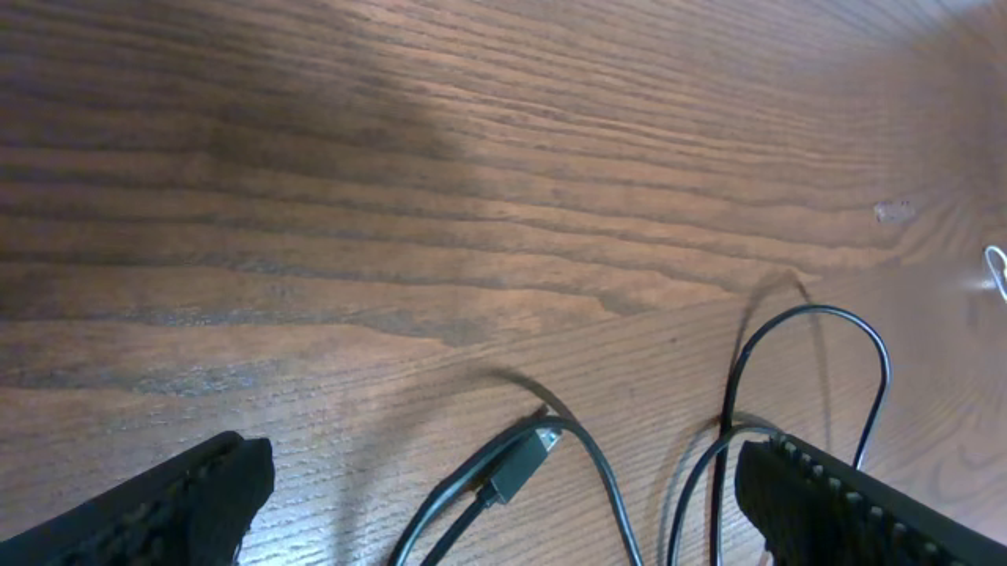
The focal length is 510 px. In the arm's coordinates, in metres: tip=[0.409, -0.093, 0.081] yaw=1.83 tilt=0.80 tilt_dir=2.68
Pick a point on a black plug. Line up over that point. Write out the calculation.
Black plug: at (527, 458)
Spot straight below the gripper: (352, 409)
Offset right in the image: about 0.067 m
Offset up in the image: about -0.022 m
Image right, in the arm's axes = (cos(yaw), sin(yaw)) = (cos(1.83), sin(1.83)) = (-0.256, 0.967)
Image up, in the arm's axes = (-sin(yaw), cos(yaw)) = (-0.967, -0.256)
Move = offset right * image right + offset up * image up = 0.067 * (-0.256, 0.967) + (-0.022) * (-0.967, -0.256) = (0.004, 0.070) m
Target = tip + move = (0.409, -0.093) + (0.004, 0.070) = (0.413, -0.023) m
Length of the move = sqrt(0.004^2 + 0.070^2) = 0.070 m
Lined up before moving (within 0.02 m)? 0.070 >= 0.02, so no
